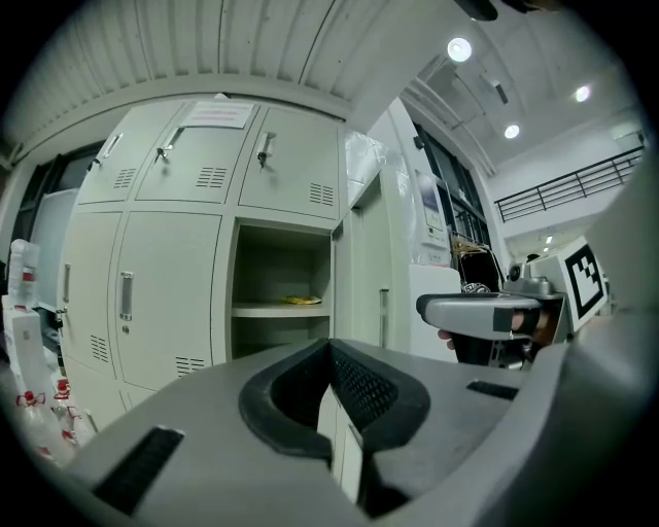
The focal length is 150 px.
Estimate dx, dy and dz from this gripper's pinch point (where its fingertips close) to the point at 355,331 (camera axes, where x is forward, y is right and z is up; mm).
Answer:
(134, 36, -61)

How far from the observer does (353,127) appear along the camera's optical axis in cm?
122.0

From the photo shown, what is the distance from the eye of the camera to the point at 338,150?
463 millimetres

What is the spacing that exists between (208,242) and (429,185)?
2.067m

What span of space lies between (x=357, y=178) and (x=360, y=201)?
1.311 feet

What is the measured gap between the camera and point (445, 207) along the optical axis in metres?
2.322

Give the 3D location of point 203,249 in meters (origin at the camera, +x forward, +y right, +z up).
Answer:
(0.279, -0.268, 0.030)

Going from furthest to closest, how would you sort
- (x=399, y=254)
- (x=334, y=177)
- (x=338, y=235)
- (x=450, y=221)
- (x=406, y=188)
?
1. (x=450, y=221)
2. (x=406, y=188)
3. (x=334, y=177)
4. (x=338, y=235)
5. (x=399, y=254)

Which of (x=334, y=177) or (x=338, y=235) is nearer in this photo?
(x=338, y=235)

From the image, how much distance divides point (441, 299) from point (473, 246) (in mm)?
2232

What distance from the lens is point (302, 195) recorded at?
388mm

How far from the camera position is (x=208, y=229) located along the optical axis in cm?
28.8

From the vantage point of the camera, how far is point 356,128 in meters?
1.230

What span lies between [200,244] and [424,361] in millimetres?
399

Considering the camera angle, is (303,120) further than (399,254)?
Yes

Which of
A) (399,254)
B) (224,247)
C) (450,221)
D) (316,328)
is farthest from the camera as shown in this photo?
(450,221)

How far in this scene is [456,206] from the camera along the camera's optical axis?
261.1cm

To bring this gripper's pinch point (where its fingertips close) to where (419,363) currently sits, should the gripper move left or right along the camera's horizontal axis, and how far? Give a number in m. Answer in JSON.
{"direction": "right", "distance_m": 0.036}

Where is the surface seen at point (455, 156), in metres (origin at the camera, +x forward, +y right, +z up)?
(3.463, 3.921, 3.314)

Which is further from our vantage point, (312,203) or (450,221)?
(450,221)

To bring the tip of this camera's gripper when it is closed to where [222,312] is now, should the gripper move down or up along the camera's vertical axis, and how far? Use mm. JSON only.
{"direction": "down", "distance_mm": 48}

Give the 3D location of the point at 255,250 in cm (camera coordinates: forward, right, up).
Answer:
(68.6, -34.2, 6.0)

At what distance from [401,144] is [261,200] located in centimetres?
197.2

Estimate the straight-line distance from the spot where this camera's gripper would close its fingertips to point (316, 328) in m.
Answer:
0.524

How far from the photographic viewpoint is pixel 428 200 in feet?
4.672

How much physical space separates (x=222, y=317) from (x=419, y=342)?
0.515 meters

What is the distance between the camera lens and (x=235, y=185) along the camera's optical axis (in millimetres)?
323
